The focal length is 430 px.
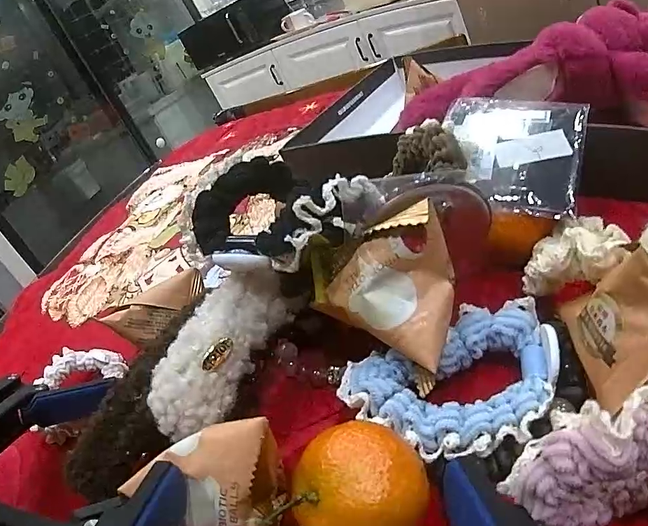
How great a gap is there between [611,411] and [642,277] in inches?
1.48

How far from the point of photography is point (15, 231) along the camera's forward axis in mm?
1360

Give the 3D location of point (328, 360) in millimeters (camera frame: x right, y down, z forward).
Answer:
(2, 38, 166)

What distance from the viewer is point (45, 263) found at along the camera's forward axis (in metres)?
1.483

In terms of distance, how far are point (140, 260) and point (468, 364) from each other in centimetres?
29.2

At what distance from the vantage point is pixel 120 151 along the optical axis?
1801 millimetres

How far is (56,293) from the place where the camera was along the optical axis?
0.386 metres

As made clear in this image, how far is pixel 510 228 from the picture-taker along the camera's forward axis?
0.530 feet

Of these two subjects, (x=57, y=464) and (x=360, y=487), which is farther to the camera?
(x=57, y=464)

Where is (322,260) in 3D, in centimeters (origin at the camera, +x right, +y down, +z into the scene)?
(0.0, -0.1, 14.4)

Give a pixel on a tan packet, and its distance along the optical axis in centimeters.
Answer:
[221,484], 10.2 centimeters

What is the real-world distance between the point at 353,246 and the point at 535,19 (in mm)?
1166

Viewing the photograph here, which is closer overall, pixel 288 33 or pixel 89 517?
pixel 89 517

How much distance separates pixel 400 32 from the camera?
1.499 m

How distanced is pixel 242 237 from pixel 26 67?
6.284 feet

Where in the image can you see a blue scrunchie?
(451, 400)

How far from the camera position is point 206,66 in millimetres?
1967

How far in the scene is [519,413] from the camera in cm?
10.5

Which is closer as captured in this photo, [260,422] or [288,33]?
[260,422]
